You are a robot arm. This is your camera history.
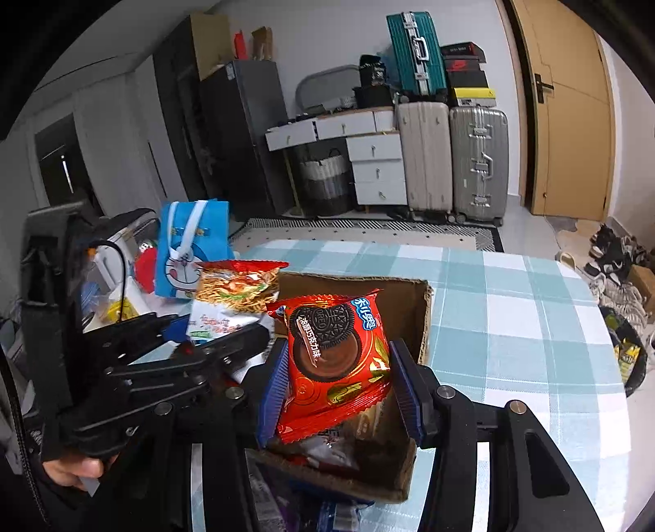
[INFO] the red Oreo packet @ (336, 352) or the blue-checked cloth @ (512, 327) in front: the red Oreo packet
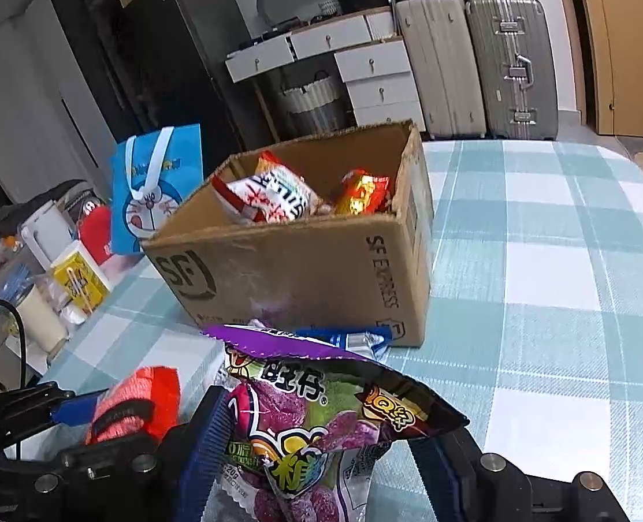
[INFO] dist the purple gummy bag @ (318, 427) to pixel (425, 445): 3.1 centimetres
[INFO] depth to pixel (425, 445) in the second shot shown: 8.1 centimetres
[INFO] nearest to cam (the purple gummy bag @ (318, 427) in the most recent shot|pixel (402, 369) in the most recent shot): the purple gummy bag @ (318, 427) in the most recent shot
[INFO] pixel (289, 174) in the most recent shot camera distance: 26.3 centimetres
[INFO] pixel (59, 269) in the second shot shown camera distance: 51.8 centimetres
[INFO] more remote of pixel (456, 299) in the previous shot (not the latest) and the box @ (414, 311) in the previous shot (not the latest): pixel (456, 299) in the previous shot (not the latest)
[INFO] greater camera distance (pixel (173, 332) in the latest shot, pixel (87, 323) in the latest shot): pixel (87, 323) in the latest shot
